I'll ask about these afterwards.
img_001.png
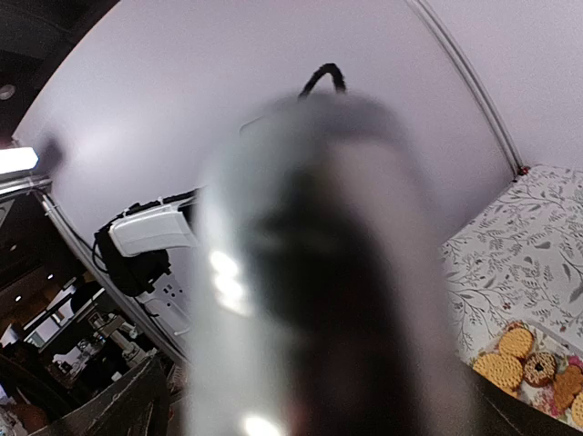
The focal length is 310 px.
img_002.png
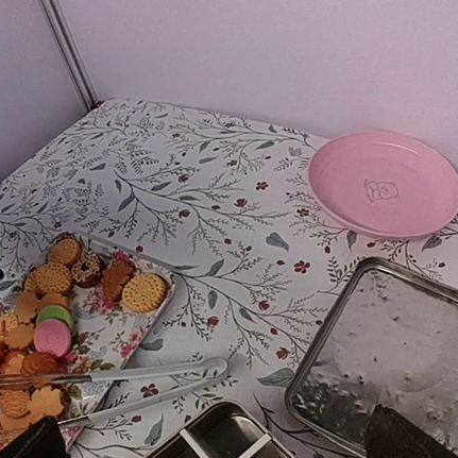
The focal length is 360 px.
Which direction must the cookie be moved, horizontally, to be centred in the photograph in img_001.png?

Left.

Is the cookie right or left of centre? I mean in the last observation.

Left.

